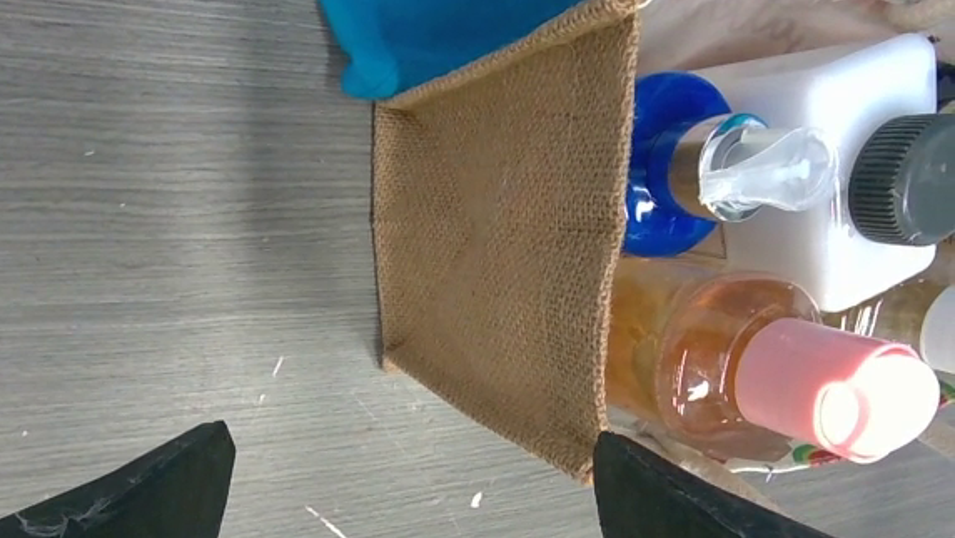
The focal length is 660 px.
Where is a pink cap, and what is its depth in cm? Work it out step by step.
Position in the image: (838, 390)
Edge pixels: (823, 446), (850, 334)
Span in the image = √((850 − 823)² + (446 − 334)²) = 115 px
Real span ≈ 2.8 cm
Depth = focal length × real span ÷ span in the image = 660 × 2.8 ÷ 115 = 16.1 cm
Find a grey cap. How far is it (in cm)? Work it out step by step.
Position in the image: (900, 189)
Edge pixels: (901, 117), (901, 244)
Span in the image = 244 − 117 = 127 px
Real span ≈ 3.4 cm
Depth = focal length × real span ÷ span in the image = 660 × 3.4 ÷ 127 = 17.7 cm
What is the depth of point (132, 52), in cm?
25.0
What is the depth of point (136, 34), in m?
0.25
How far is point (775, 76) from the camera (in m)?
0.19
